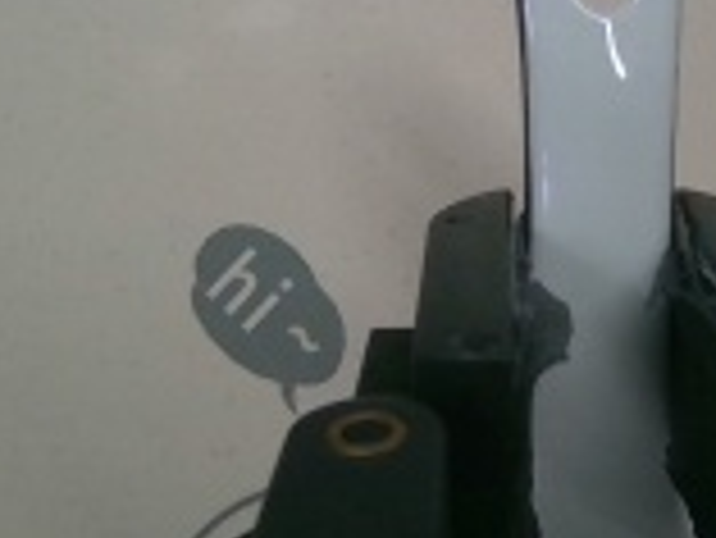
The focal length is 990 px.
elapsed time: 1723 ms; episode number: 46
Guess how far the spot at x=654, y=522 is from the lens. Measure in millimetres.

Somewhere near 92 mm.

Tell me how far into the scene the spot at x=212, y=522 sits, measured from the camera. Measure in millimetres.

It's 149 mm away.

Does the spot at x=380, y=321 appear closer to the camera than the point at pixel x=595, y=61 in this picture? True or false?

false

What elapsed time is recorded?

The recorded elapsed time is 1723 ms.

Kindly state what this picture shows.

The picture shows a dark gripper holding a pale, glossy object in front of a plain, light surface with a printed speech bubble.

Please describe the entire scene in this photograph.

A dark gripper holds a smooth, glossy, pale object upright between its jaws at the right of the view. Behind it is a plain, light beige surface bearing a grey speech bubble with light lettering. A dark part with a brass-coloured ring is visible in the lower foreground.

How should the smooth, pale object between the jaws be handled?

Gently, with a steady grip.

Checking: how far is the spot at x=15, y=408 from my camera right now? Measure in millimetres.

I'd estimate 165 mm.

